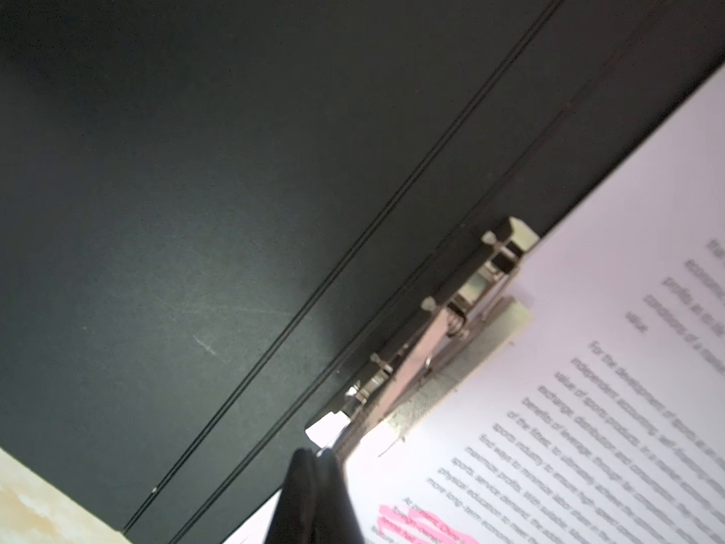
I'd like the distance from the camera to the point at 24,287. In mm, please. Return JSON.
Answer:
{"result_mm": 110}
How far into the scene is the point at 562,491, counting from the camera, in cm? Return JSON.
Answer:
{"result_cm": 13.4}
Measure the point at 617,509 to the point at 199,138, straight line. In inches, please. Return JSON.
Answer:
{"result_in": 7.4}
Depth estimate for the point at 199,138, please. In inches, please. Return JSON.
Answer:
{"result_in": 3.9}
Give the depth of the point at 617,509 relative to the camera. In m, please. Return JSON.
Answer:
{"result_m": 0.137}
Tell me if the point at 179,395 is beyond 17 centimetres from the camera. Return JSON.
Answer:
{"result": false}
